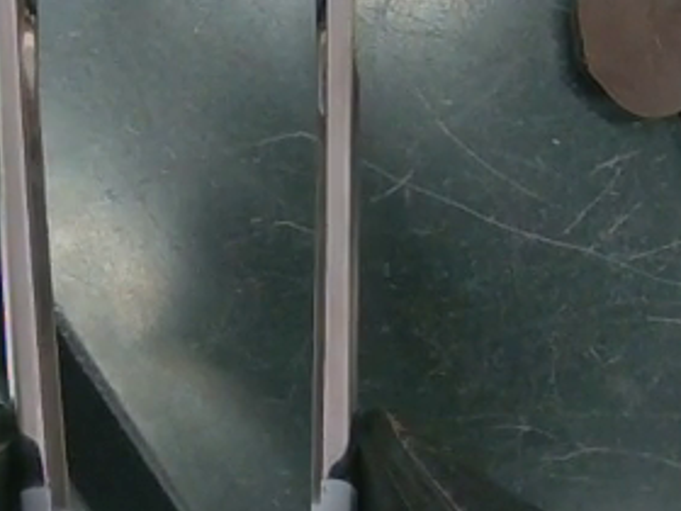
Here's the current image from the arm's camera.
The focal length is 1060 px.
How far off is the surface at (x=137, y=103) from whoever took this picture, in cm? 22.6 centimeters.
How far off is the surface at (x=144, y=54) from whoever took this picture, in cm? 22.5 centimeters.
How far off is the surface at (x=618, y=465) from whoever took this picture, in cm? 24.2 centimeters.
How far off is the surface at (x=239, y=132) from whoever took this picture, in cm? 22.8 centimeters.
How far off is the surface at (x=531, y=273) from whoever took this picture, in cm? 23.4 centimeters.
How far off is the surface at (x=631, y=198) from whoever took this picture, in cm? 23.2 centimeters.
